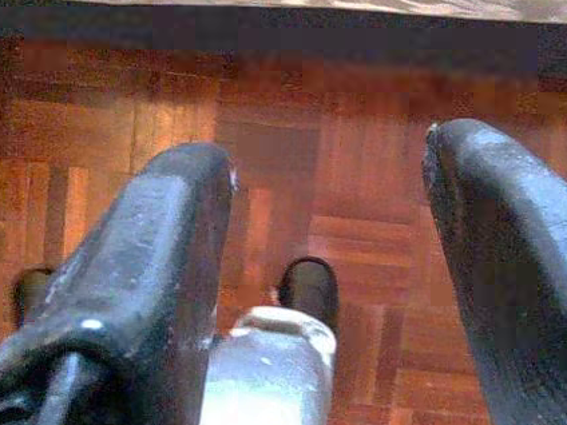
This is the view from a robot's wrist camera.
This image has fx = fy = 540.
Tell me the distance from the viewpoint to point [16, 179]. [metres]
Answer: 0.727 m.
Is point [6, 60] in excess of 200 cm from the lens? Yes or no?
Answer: No.
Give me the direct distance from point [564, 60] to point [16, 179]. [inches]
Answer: Somewhere around 27.2 in.
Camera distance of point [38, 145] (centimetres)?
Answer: Close to 72.2 cm.
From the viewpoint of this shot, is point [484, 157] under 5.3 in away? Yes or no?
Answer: Yes.
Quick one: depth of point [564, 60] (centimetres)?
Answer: Looks like 58.4 cm.
